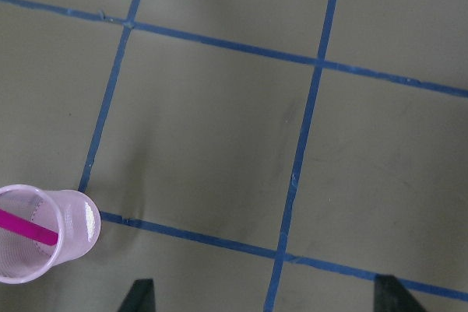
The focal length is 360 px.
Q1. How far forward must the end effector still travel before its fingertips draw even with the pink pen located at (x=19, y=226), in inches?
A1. Roughly 7.3 in.

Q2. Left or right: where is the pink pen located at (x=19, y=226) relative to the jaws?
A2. Left.

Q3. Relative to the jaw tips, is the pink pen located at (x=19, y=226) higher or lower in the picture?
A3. Higher.

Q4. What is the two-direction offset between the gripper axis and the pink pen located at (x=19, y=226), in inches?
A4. 8.7 in left; 1.3 in down.

